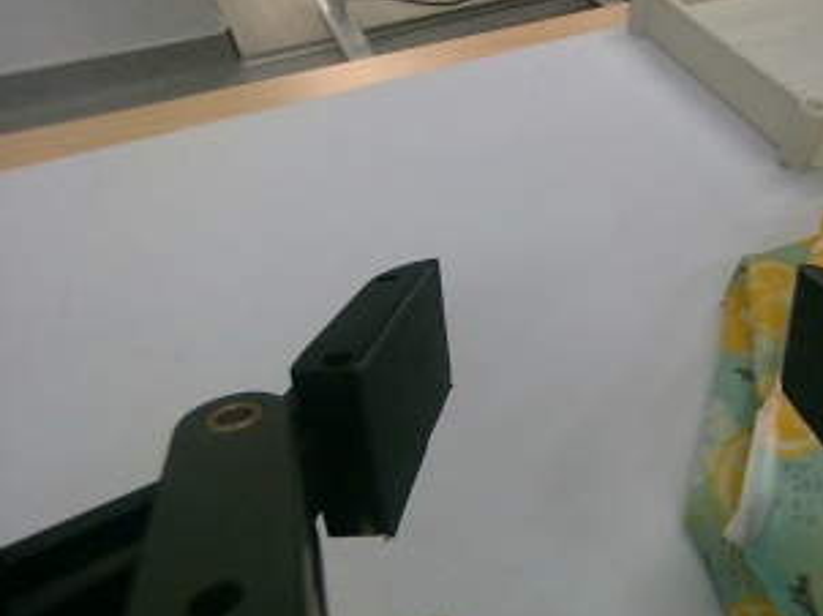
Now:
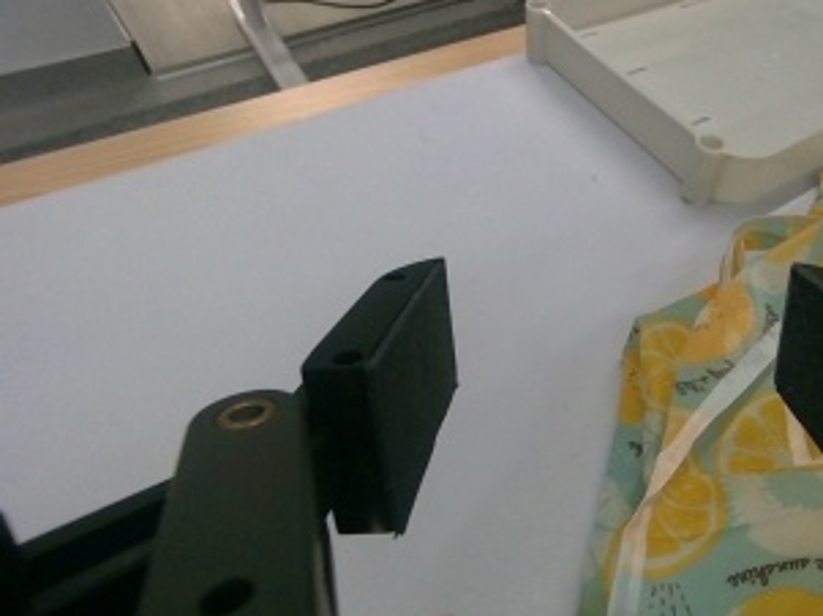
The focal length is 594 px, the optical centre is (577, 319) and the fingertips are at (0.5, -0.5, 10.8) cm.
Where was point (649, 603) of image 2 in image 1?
[783, 477]
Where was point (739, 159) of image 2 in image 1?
out of view
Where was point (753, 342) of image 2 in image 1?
out of view
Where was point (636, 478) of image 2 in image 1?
[745, 397]
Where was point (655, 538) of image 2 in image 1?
[783, 426]
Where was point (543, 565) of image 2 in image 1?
[651, 473]
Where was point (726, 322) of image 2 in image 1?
out of view
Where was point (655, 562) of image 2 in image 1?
[787, 445]
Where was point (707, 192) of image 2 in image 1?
[805, 156]
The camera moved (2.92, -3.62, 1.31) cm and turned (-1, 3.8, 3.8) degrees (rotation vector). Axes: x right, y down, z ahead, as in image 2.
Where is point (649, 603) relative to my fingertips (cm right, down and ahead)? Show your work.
Same point in image 1: (783, 477)
Lens distortion: small
Without the rotation = (783, 477) rotated by (1, -3.8, -3.8) degrees = (748, 450)
Shift in y = 450 - 603 = -153 px
Pixels from centre = 450 - 319 = 131 px
Depth = (focal length * move down - pixels from centre * move ahead) / shift = (594 * (-3.62) - 131 * 1.31) / (-153) = (-2150.28 - 171.61) / (-153) = -2321.89 / (-153) = 15.2 cm
Right of the camera = (x - centre x) * depth / focal length = (649 - 577) * 15.2 / 594 = 1.8 cm
Down from the camera = (y - centre y) * depth / focal length = (603 - 319) * 15.2 / 594 = 7.3 cm
From the fingertips = (right, down, depth) - fingertips = (1.8, 7.3, 15.2) - (0.5, -0.5, 10.8) = (1.3, 7.8, 4.4) cm
Between the fingers? no
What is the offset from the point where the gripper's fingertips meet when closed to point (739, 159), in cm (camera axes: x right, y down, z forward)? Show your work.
Same point in image 1: out of view, so can't triangulate
Estimated depth ~ 30.4 cm
Right of the camera = (x - centre x) * depth / focal length = (739 - 577) * 30.4 / 594 = 8.3 cm
Down from the camera = (y - centre y) * depth / focal length = (159 - 319) * 30.4 / 594 = -8.2 cm
From the fingertips = (right, down, depth) - fingertips = (8.3, -8.2, 30.4) - (0.5, -0.5, 10.8) = (7.8, -7.7, 19.6) cm
Between the fingers? no
